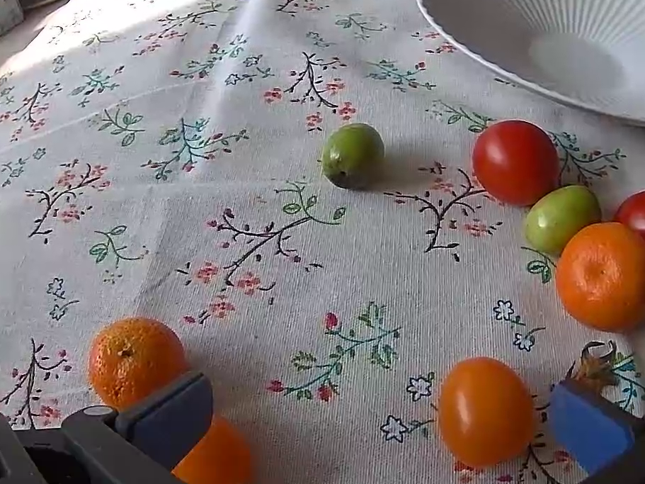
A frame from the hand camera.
(1) After a 90-degree counterclockwise rotation of the image, is the orange tomato seen at <486, 411> positioned below or above the mandarin seen at <136, 361>?
A: above
B: below
Solution: A
(2) Would a gripper starting at the right edge of the image have more or less risk of hitting the mandarin seen at <136, 361> than one at the left edge?
A: less
B: more
Solution: A
